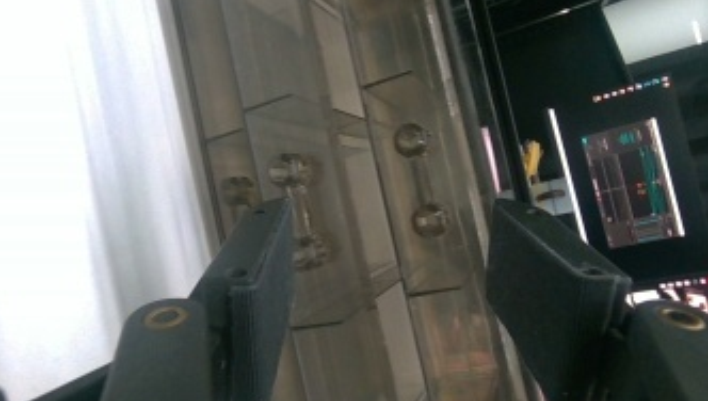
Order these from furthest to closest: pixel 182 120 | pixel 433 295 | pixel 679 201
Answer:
pixel 679 201 → pixel 182 120 → pixel 433 295

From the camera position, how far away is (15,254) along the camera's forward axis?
0.367 ft

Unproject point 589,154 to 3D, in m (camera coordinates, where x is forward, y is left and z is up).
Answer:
(1.307, -0.656, 0.128)

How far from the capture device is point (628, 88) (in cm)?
128.8

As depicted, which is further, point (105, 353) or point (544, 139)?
point (544, 139)

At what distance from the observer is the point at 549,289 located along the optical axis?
7.7 cm

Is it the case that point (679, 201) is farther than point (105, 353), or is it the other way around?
point (679, 201)

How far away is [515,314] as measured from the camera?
0.087 m

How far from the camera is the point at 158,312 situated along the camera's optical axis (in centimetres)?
6.4

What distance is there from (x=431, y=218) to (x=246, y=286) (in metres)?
0.090

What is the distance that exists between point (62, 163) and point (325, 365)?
0.101m

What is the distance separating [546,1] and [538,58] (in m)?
0.213

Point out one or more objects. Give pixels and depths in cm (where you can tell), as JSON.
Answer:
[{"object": "small bar handles", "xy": [419, 180], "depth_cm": 14.9}, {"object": "handle", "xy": [297, 212]}]

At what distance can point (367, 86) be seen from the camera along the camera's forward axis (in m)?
0.155

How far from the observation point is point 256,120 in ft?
0.549

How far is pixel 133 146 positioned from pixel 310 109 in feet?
0.200

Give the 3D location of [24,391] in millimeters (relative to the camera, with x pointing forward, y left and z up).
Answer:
(107, 78, -45)

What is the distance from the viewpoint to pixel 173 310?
6.4 cm
